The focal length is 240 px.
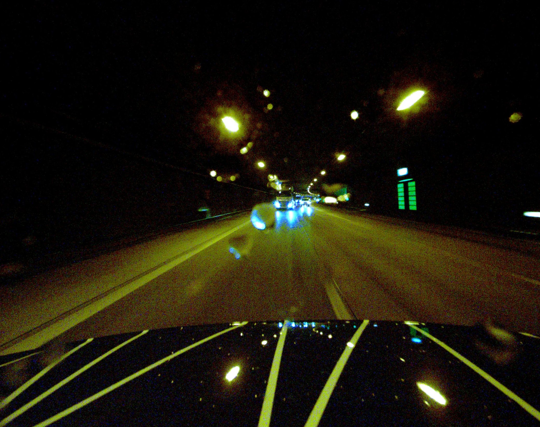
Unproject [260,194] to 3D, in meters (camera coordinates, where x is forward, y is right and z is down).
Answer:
(50.25, -1.94, -4.02)

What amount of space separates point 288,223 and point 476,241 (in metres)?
9.99

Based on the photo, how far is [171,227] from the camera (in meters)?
14.0

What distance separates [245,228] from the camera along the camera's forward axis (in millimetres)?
14304

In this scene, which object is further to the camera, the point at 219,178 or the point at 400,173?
the point at 219,178

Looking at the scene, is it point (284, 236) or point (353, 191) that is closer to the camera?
point (284, 236)

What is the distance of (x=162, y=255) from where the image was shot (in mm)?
7737

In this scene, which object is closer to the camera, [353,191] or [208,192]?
[208,192]

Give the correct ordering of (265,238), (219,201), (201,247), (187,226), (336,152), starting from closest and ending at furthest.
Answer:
(201,247), (265,238), (187,226), (336,152), (219,201)

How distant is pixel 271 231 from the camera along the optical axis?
12481 millimetres

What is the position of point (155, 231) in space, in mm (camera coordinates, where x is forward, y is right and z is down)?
(12375, -5745, 898)

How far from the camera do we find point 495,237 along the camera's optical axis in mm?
8327

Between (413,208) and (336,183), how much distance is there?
30.9 metres

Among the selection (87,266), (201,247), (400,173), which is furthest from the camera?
(400,173)

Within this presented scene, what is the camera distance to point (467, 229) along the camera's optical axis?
1029cm

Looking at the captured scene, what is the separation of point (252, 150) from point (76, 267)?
1070cm

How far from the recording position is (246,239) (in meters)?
10.1

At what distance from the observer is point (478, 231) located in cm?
962

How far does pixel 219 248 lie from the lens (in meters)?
8.56

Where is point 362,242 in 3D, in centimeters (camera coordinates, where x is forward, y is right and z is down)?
(863, 347, 106)

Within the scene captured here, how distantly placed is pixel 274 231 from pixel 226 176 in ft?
44.8

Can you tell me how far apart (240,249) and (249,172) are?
1975 centimetres

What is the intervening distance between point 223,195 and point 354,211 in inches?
576
